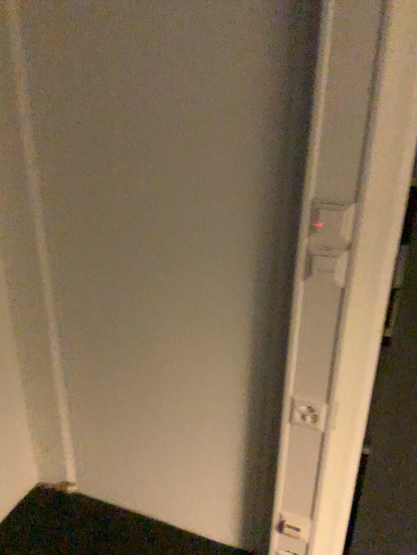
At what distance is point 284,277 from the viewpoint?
3.73 feet

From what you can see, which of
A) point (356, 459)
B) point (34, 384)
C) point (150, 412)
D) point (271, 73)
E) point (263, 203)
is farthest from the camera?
point (34, 384)

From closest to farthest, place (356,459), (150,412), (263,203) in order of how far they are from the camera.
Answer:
(263,203), (356,459), (150,412)

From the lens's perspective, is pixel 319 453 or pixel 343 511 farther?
pixel 343 511

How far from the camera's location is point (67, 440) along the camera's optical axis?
65.5 inches

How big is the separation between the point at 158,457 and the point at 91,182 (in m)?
0.92

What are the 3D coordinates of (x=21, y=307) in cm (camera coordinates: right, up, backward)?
(-60, -12, -149)

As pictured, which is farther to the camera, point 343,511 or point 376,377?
point 343,511

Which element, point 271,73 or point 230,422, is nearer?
point 271,73

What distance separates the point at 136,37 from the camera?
108 cm

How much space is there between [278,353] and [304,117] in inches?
23.2

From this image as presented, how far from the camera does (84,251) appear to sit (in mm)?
1343

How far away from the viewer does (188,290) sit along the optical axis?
1272 mm

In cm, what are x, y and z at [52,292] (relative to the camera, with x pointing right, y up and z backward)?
(-48, -7, -144)

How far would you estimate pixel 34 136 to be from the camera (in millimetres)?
1266

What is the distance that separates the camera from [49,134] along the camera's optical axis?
1.25 m

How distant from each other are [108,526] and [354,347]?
113 cm

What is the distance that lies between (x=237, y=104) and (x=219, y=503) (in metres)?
1.23

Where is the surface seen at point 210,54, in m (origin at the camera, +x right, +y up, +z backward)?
(0.01, 0.49, -1.04)

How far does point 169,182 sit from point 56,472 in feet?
4.01

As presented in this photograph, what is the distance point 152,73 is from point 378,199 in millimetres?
597

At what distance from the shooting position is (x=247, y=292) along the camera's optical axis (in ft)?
3.98

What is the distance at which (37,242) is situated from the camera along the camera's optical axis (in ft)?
4.55
